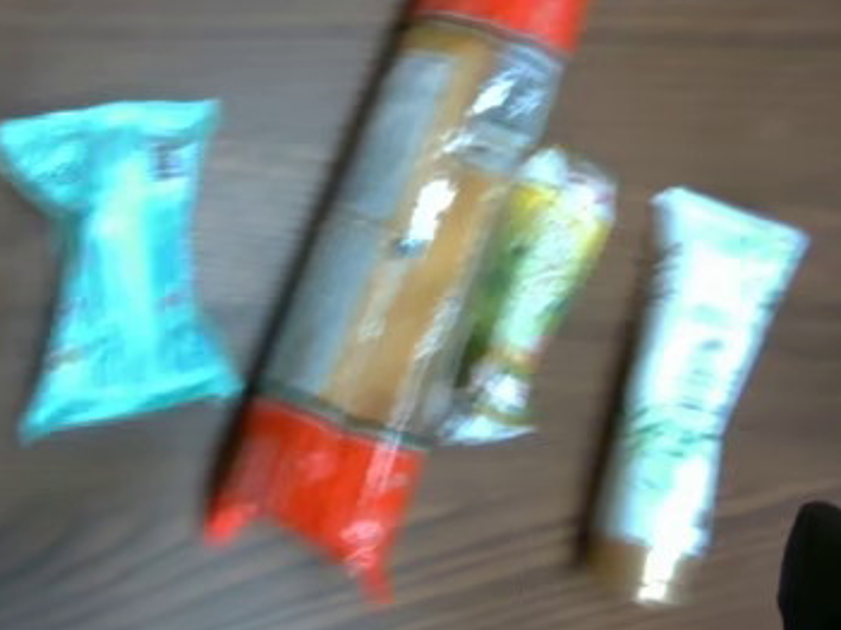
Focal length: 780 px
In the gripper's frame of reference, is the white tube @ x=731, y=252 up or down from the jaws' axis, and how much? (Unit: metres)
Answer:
Down 0.099 metres
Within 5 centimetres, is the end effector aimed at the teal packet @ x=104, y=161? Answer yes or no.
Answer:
No
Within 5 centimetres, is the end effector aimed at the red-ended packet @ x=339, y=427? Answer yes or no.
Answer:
No
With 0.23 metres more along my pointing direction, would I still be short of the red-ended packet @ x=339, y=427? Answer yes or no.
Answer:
No
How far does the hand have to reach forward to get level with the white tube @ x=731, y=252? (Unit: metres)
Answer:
0.300 metres
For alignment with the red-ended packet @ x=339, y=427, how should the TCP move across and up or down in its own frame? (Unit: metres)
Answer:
Left 0.008 metres / down 0.120 metres
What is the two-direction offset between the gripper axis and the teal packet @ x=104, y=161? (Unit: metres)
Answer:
Left 0.098 metres / down 0.022 metres
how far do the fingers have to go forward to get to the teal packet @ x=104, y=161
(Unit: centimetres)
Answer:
21.6 centimetres
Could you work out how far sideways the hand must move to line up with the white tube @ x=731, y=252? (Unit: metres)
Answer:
Right 0.196 metres
